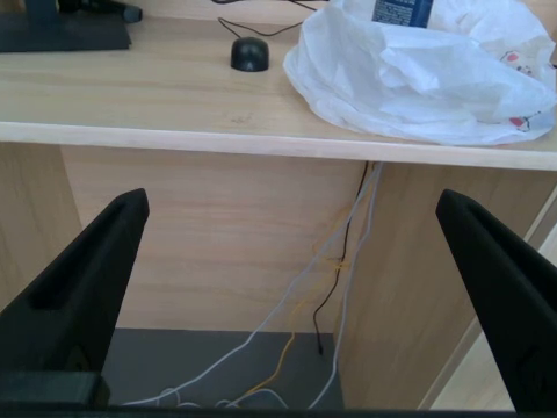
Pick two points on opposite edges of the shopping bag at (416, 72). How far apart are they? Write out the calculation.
True size: about 28.4 cm
Endpoints: (286, 72), (555, 72)
Size in pixels = 555 - 286 = 269 px
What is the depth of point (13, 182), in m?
0.67
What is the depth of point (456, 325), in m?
0.54
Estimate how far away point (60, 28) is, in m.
0.53
